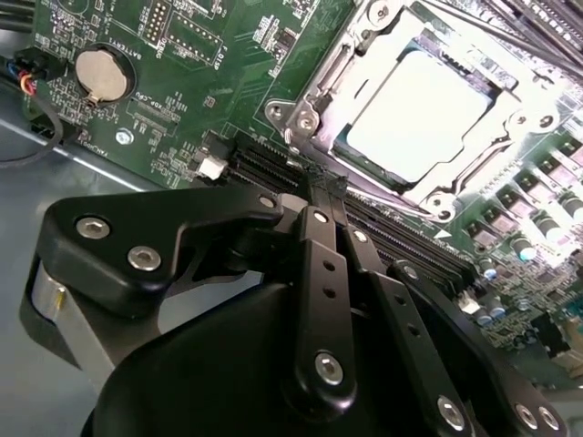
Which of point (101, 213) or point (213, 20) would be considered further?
point (213, 20)

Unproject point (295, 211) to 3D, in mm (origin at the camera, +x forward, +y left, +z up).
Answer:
(127, -2, 2)

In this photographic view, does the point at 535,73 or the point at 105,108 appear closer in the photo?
the point at 535,73

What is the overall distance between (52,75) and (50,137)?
29 mm

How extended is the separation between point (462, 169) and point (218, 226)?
0.11 meters

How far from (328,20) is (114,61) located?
0.269 ft

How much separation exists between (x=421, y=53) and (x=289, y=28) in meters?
0.05

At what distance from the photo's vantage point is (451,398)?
0.223 ft

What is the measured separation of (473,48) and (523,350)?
0.631 feet

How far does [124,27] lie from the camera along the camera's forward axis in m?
0.14

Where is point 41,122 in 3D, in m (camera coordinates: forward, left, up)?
(0.151, 0.105, 0.040)

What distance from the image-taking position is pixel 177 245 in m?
0.08

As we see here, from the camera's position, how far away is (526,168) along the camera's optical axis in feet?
0.51

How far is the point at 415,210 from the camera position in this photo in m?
0.17

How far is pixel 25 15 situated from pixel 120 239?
0.13 m

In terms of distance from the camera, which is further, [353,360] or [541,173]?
[541,173]

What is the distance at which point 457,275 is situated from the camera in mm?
191

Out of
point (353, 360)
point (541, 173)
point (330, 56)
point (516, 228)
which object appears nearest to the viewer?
point (353, 360)

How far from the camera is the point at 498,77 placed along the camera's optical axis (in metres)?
0.13

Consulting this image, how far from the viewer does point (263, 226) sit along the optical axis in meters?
0.11

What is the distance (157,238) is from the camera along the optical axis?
78 millimetres

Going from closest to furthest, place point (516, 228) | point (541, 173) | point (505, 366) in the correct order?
1. point (505, 366)
2. point (541, 173)
3. point (516, 228)

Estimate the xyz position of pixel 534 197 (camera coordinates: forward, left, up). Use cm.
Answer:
(15.7, -10.7, 0.9)
